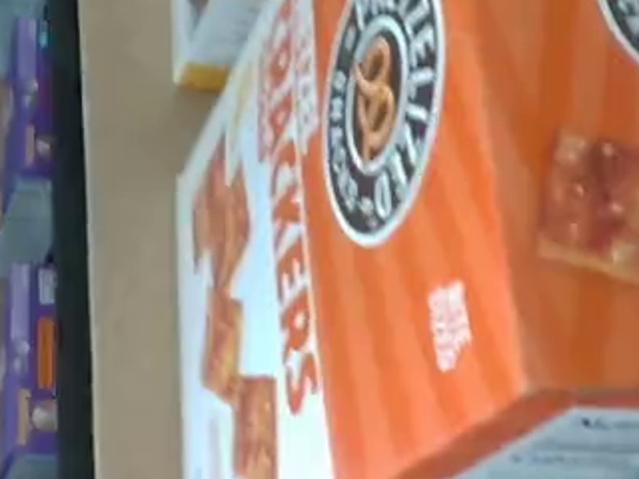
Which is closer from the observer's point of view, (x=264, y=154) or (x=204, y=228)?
(x=264, y=154)

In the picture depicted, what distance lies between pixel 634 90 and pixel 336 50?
0.074 meters

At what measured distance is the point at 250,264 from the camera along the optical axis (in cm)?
29.2

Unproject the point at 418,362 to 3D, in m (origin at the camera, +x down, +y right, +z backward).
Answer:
(0.020, 0.016, -0.197)

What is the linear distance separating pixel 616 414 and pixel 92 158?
24.7 cm

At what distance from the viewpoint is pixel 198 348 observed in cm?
33.8

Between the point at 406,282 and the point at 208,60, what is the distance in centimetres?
20.6

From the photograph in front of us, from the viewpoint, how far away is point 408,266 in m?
0.202

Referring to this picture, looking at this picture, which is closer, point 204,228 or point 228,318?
point 228,318

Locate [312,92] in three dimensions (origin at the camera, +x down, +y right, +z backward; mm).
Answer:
(-31, -1, -256)

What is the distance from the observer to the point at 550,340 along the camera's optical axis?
16.6 centimetres

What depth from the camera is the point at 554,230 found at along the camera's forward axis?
0.571 feet

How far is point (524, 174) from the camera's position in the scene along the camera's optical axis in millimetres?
177

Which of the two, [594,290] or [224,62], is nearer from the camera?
[594,290]

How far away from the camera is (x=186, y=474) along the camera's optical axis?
342mm

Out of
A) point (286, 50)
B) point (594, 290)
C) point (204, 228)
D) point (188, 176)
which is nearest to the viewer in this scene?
point (594, 290)

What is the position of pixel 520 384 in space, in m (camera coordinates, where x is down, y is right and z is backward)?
(0.020, 0.028, -0.165)

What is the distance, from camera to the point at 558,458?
0.195m

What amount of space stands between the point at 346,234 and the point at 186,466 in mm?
136

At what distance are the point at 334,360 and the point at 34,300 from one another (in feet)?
2.019

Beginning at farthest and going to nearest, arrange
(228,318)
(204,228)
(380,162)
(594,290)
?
(204,228) → (228,318) → (380,162) → (594,290)

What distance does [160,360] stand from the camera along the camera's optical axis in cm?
36.6

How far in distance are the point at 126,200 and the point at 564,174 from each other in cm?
22.8
